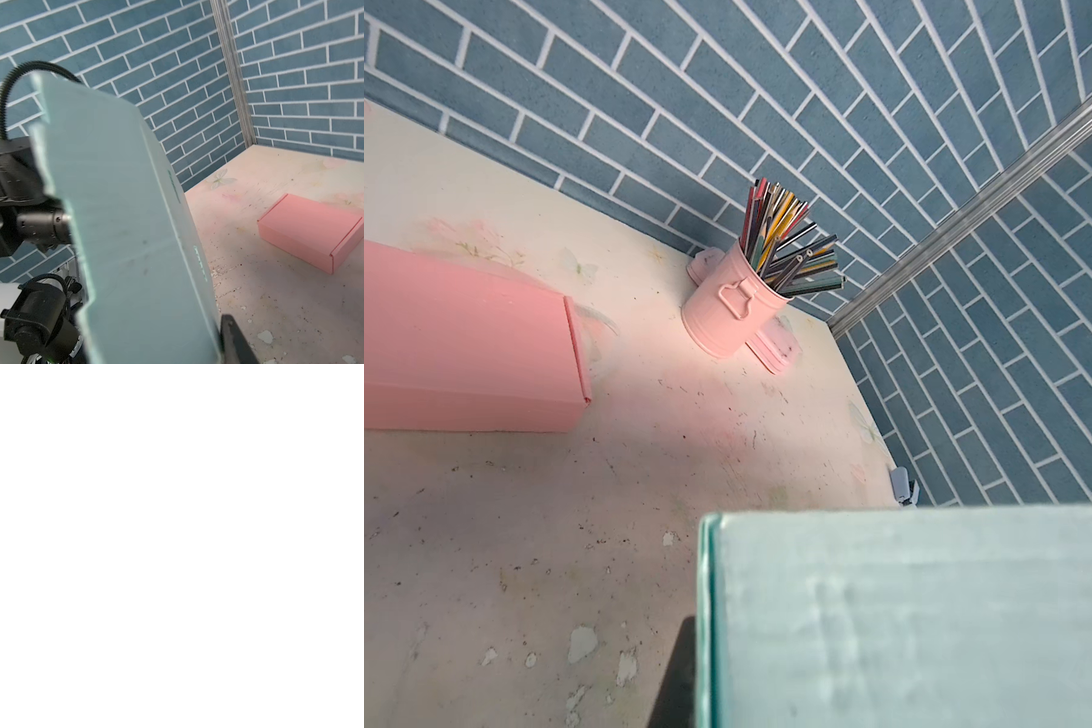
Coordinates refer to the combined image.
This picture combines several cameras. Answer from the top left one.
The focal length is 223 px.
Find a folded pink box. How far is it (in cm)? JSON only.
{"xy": [310, 228], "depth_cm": 40.4}
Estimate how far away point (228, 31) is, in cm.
71.6
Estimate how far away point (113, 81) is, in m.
0.623
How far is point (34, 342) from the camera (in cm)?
35.6
